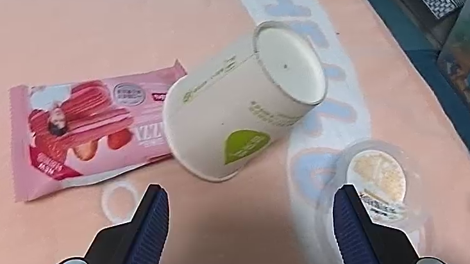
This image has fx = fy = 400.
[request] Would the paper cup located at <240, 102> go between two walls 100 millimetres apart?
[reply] Yes
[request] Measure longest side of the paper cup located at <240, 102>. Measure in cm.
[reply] Roughly 10.2 centimetres
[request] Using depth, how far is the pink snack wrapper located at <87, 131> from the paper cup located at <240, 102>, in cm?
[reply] Roughly 9.3 centimetres
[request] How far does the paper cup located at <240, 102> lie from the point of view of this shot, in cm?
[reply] Roughly 19.8 centimetres
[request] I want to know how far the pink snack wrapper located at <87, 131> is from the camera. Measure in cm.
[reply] Roughly 21.6 centimetres
